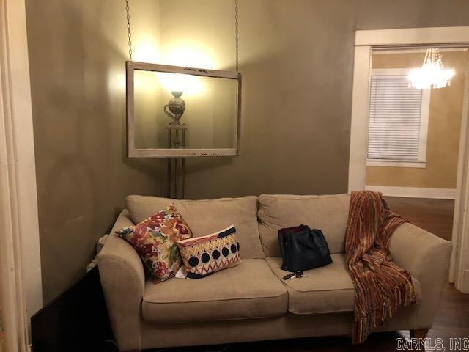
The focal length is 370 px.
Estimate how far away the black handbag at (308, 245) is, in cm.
231.1
